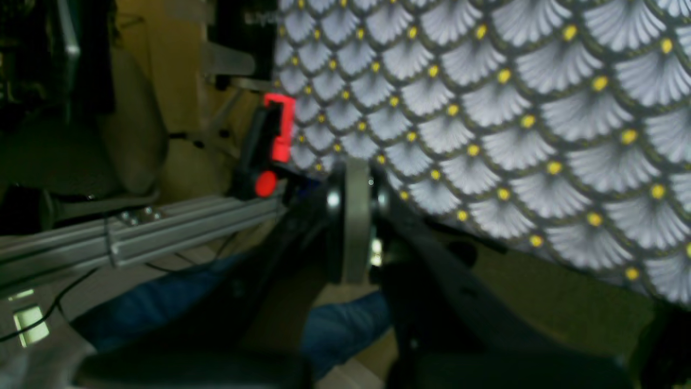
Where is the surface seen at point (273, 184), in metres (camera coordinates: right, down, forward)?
(-0.067, -0.011, 0.254)

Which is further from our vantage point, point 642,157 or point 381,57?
point 381,57

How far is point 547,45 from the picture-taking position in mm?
137

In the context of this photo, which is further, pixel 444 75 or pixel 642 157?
pixel 444 75

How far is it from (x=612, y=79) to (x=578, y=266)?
8.8cm

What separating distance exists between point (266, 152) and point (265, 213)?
0.34 metres

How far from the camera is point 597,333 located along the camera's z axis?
0.84 meters

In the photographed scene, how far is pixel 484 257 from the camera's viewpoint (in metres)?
0.99

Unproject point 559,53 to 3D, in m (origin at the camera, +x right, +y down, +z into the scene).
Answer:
(0.097, -0.067, 0.135)

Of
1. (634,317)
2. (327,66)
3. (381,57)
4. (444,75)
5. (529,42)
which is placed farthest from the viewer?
(634,317)

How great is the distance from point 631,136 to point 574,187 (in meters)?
0.03

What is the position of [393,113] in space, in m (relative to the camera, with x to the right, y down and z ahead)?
(0.028, -0.055, 0.191)

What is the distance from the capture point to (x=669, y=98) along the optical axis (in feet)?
0.38

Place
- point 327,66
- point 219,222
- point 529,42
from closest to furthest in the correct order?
point 529,42 → point 327,66 → point 219,222

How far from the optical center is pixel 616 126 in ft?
0.42

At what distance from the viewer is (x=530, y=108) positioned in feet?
0.48

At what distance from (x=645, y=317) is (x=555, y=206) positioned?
979 millimetres

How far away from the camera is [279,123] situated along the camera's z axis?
24.5cm

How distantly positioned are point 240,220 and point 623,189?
0.52m

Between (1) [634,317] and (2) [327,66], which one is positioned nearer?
(2) [327,66]

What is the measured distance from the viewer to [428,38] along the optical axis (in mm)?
169

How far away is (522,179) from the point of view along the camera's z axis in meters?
0.15

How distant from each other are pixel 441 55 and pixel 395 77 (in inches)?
1.20
